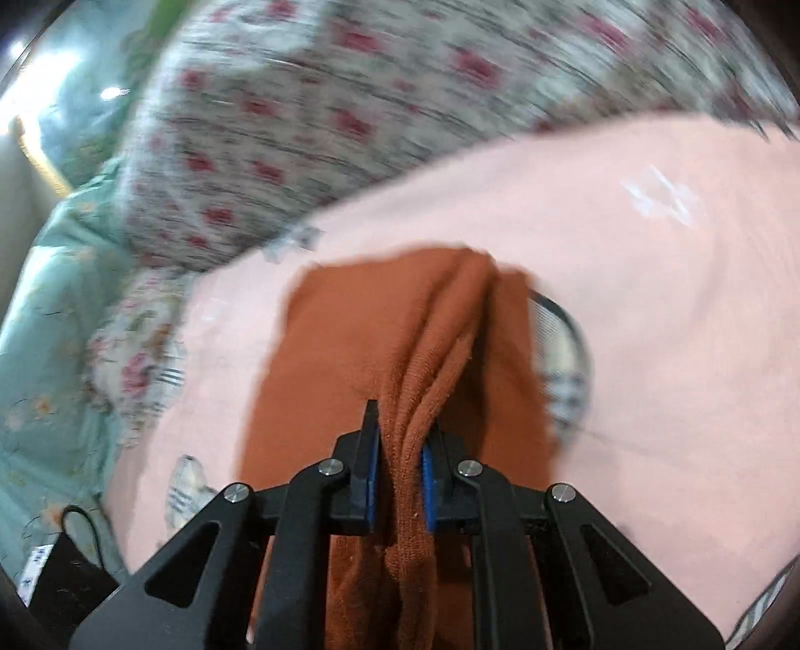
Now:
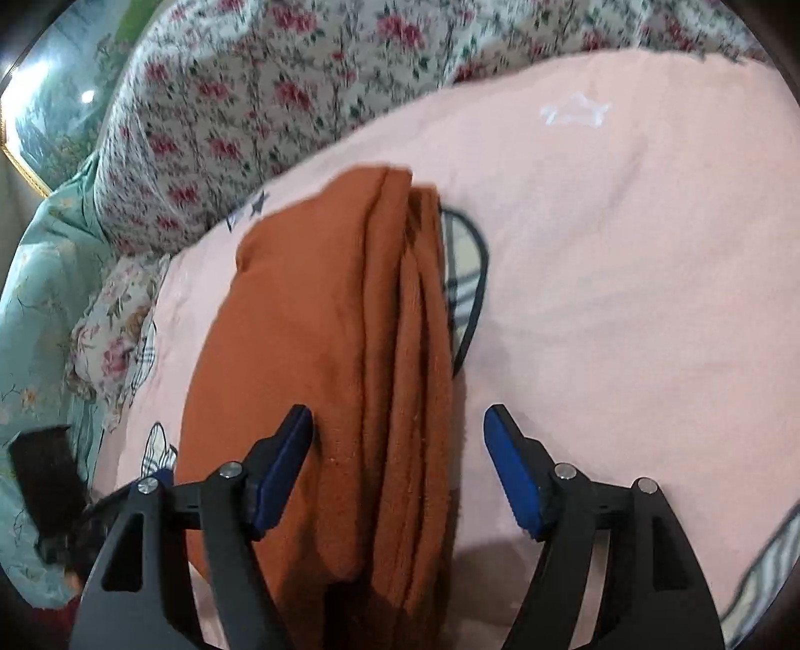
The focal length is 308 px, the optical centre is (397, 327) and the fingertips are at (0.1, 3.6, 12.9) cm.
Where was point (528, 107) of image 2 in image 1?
[608, 178]
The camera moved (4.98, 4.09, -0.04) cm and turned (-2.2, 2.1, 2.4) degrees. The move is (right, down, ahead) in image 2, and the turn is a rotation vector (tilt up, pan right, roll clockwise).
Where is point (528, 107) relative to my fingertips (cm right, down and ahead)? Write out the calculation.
In image 1: (608, 178)
Lens distortion: too large to triangulate
Estimated depth ≈ 17.0 cm
Right of the camera ≈ 9.8 cm
Down from the camera ≈ -16.5 cm
From the fingertips = (right, down, depth) - fingertips = (9.8, -16.5, 17.0) - (0.1, 3.6, 12.9) = (9.7, -20.1, 4.1) cm
Between the fingers? no
